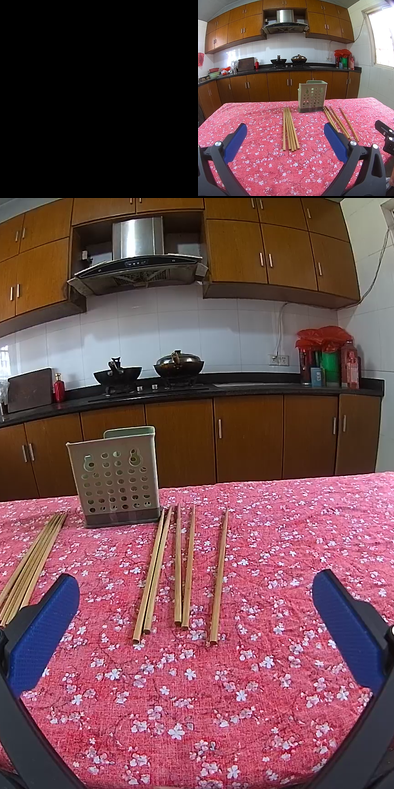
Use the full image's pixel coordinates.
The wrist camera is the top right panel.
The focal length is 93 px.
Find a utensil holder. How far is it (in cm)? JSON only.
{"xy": [312, 96], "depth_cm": 40.9}
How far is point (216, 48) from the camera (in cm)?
146.5
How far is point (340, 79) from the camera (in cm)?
151.1
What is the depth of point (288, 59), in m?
1.927
